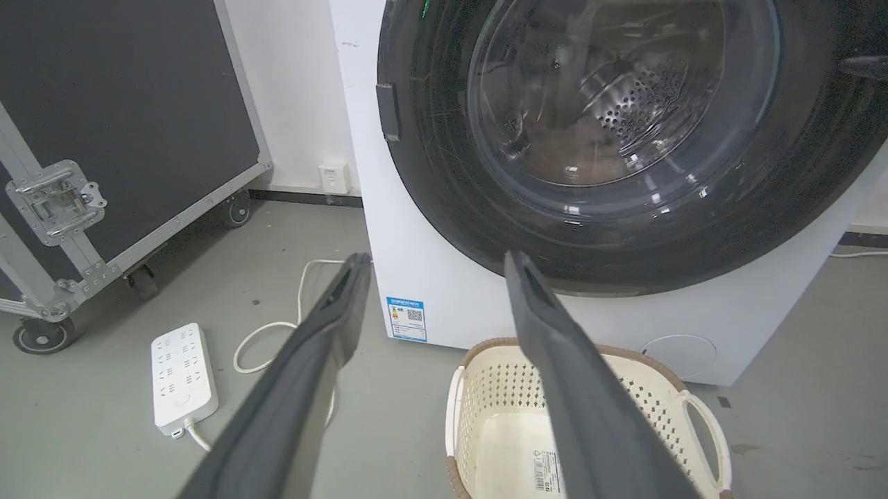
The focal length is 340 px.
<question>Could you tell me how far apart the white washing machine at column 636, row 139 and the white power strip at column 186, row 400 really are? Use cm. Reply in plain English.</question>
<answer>Straight-line distance, the white washing machine at column 636, row 139 to the white power strip at column 186, row 400: 81.2cm.</answer>
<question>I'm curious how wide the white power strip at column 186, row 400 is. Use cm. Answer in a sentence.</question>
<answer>Edge to edge, the white power strip at column 186, row 400 spans 10.7cm.</answer>
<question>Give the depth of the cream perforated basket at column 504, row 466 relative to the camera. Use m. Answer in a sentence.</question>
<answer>The range from the camera to the cream perforated basket at column 504, row 466 is 0.496m.</answer>
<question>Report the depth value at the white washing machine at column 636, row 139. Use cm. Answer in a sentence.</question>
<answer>Measured from the camera, the white washing machine at column 636, row 139 is 39.7cm away.</answer>
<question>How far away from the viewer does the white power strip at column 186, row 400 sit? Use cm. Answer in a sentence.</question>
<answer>The white power strip at column 186, row 400 is at a depth of 58.1cm.</answer>
